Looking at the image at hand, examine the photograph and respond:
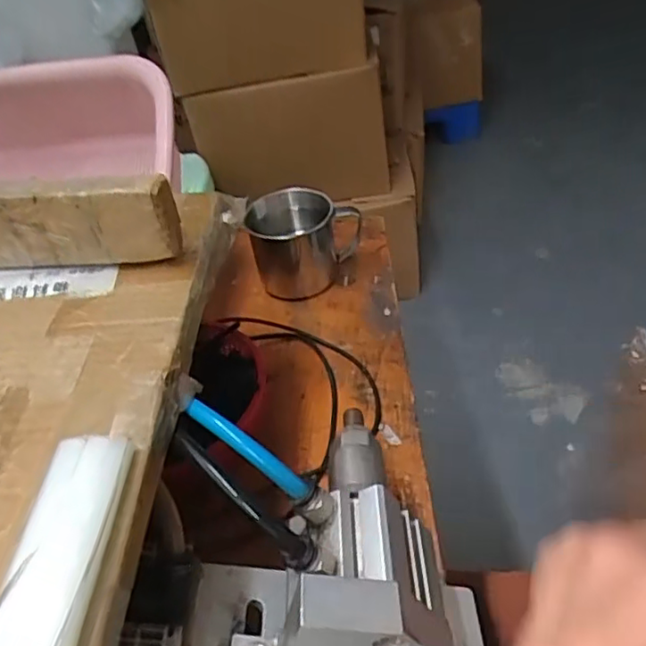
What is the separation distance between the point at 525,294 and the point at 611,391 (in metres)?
0.934

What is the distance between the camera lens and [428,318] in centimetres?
157.6

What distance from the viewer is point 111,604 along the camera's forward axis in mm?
194

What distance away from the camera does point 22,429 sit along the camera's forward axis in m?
0.249

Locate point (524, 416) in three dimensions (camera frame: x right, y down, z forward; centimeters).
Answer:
(44.9, 20.8, 138.2)

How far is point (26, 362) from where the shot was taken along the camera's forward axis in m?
0.278

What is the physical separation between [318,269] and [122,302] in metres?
0.252

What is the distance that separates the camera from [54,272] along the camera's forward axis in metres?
0.328

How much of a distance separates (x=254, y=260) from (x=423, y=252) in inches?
45.74

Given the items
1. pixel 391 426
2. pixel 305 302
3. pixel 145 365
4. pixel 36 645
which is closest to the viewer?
pixel 36 645

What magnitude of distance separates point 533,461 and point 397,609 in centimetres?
133.2

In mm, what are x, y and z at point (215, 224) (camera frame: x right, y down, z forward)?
(-63, -58, 361)

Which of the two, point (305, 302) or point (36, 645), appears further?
point (305, 302)

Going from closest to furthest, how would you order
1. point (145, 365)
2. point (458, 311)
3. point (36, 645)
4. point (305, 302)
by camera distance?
point (36, 645), point (145, 365), point (305, 302), point (458, 311)

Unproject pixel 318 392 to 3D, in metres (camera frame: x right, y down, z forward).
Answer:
(-0.004, 0.050, 0.445)

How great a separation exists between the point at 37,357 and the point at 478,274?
1.544m

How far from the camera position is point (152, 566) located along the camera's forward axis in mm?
267

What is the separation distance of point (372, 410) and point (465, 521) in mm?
1289

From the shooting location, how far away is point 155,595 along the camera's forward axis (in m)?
0.261

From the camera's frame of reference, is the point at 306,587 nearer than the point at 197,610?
Yes

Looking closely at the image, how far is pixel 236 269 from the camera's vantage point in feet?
1.810

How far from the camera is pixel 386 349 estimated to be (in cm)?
46.8

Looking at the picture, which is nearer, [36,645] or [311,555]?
[36,645]
